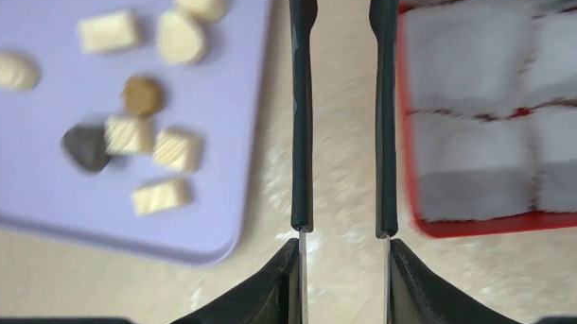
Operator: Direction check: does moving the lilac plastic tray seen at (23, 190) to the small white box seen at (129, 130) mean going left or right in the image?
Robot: right
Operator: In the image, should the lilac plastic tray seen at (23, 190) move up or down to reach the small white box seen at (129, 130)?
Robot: up
